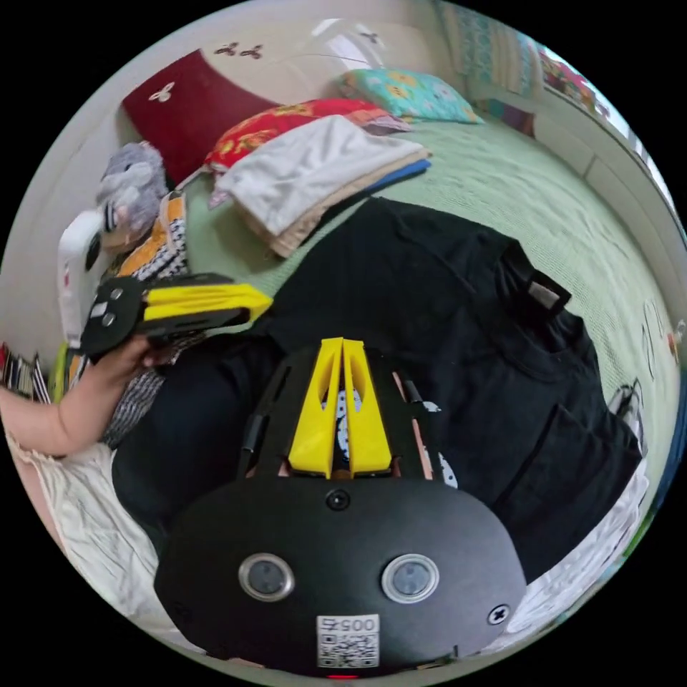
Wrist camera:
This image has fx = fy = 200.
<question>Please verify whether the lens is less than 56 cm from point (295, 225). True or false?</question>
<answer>true</answer>
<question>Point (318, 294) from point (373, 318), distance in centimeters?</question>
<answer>6.9 cm</answer>
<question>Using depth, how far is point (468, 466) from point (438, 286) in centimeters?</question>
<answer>19.0 cm</answer>
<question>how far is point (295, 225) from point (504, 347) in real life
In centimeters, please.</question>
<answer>28.2 cm</answer>
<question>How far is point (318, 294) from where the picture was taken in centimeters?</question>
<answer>22.4 cm</answer>
